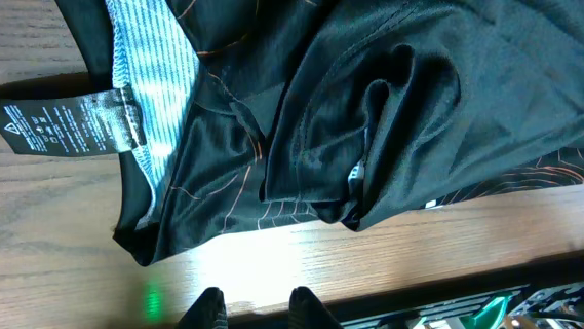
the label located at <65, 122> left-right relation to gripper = Left
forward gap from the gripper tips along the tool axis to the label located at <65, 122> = 64 millimetres
